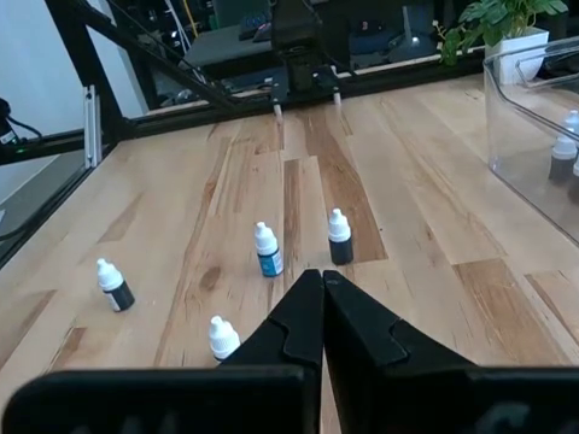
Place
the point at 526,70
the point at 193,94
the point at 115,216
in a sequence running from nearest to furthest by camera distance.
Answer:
the point at 526,70
the point at 115,216
the point at 193,94

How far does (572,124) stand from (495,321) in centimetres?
23.2

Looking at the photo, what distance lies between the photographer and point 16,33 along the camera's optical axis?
240.7cm

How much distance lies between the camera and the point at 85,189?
575mm

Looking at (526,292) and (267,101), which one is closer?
(526,292)

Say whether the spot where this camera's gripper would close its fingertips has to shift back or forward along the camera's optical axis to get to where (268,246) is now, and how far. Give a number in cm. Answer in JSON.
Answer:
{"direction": "forward", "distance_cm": 21.1}

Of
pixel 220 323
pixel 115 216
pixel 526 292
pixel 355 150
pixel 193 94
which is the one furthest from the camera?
pixel 193 94

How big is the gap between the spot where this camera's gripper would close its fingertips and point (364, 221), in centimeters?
27.8

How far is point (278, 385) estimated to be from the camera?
0.116 ft

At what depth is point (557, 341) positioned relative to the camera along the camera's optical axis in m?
0.237

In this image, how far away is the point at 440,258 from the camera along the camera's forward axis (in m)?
0.316

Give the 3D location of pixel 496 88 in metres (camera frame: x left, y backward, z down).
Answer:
(-0.186, -0.358, -0.116)

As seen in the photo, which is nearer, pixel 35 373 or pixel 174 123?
pixel 35 373

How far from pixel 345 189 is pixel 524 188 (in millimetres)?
169

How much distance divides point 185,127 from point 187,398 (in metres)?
0.751

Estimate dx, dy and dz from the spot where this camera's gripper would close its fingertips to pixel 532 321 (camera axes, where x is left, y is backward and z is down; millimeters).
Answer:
(-146, -143, 47)

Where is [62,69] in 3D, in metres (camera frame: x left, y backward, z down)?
(1.593, -2.710, -1.035)

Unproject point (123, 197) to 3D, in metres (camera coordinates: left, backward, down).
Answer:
(0.225, -0.530, -0.027)

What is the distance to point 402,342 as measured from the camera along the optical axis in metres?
0.066

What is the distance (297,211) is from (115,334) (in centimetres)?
20.6

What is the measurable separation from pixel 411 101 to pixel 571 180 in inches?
14.15

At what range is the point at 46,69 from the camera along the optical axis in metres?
2.594

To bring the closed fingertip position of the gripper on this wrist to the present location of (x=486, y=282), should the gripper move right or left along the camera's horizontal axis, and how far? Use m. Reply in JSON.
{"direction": "right", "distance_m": 0.134}

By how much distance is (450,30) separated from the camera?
0.690 meters

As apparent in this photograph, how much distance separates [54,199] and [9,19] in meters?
2.565

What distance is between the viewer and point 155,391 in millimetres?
35
